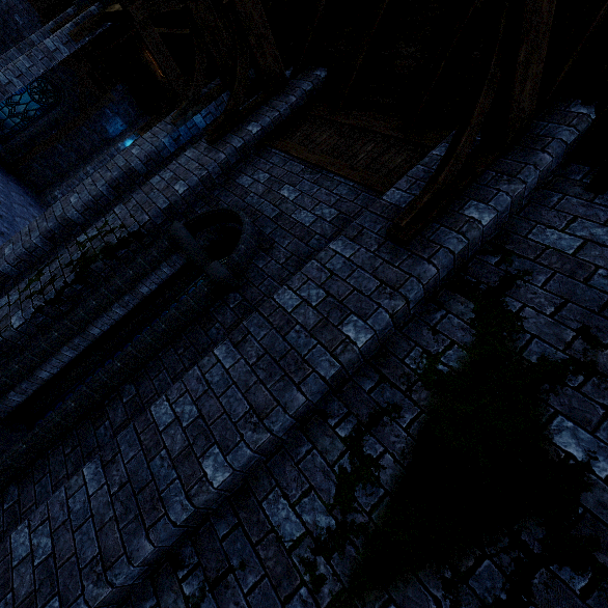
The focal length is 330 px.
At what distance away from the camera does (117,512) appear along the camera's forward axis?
2530 mm

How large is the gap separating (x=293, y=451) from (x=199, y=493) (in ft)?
2.42

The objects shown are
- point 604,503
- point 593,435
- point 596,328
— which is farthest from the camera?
point 596,328

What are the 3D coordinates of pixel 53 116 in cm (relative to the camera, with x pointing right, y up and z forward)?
(-1199, 895, 1570)

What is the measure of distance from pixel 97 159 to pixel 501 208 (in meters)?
19.5

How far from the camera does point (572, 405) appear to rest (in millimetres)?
2170

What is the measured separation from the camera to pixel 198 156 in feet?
17.6

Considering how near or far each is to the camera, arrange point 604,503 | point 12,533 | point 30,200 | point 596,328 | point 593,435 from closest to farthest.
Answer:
point 604,503
point 593,435
point 596,328
point 12,533
point 30,200

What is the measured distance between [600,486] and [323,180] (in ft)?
12.7

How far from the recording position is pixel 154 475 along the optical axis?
259cm

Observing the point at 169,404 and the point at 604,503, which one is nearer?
the point at 604,503

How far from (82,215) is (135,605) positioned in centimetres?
613

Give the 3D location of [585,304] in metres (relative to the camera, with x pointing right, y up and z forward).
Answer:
(2.06, 0.00, 2.46)

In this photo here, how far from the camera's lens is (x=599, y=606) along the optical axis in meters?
1.69

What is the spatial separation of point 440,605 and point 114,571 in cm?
214

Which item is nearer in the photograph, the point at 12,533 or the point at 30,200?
the point at 12,533

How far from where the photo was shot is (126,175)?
20.5 feet

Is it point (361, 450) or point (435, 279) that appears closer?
point (361, 450)

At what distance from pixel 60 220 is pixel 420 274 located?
6.44 m

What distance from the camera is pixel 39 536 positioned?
8.68 feet

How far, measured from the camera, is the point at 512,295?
106 inches

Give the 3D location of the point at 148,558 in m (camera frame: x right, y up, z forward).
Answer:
(-1.12, -1.84, 2.37)

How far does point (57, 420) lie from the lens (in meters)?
3.37
